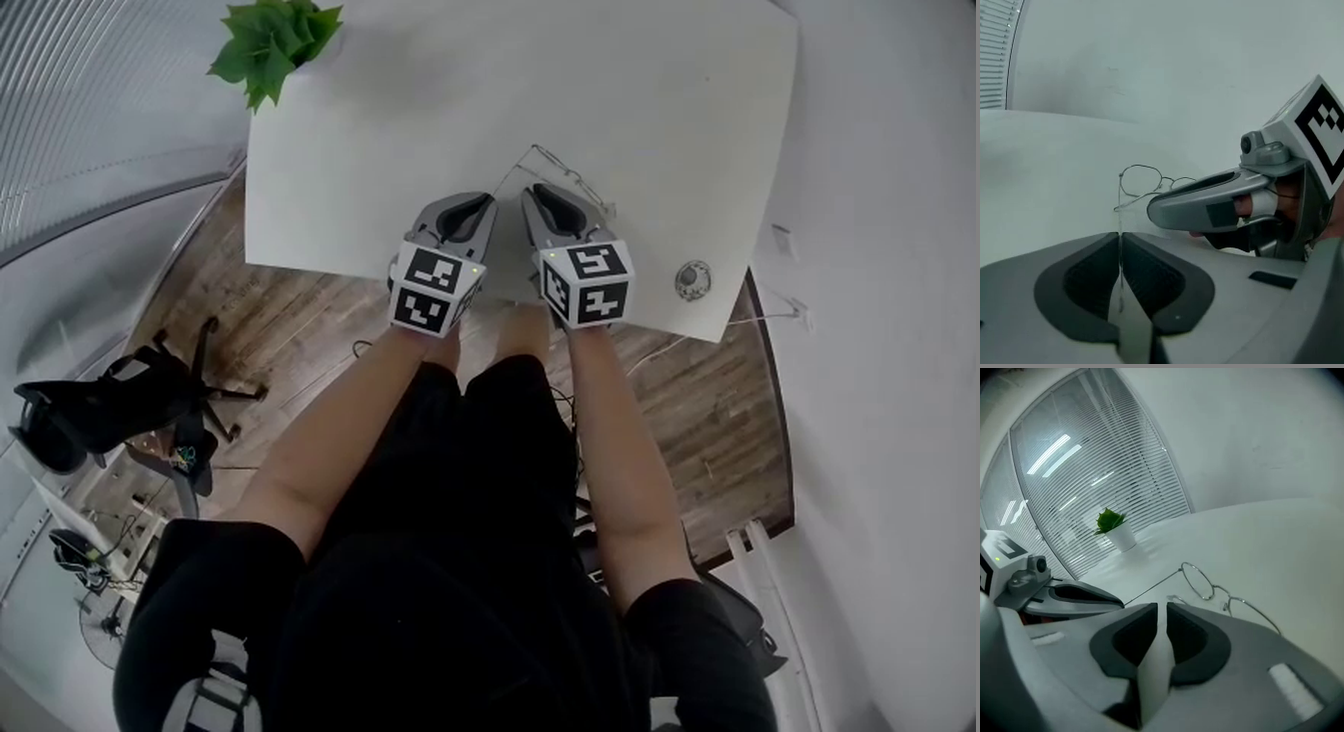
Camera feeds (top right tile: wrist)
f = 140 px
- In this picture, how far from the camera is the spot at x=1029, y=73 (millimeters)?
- 343 mm
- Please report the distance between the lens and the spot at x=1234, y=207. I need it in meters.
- 0.101 m
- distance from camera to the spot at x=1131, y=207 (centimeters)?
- 18.7 cm
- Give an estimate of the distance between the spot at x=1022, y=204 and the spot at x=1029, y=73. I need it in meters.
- 0.676 m
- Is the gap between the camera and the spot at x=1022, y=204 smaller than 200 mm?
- yes
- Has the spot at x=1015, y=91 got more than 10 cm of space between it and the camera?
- yes
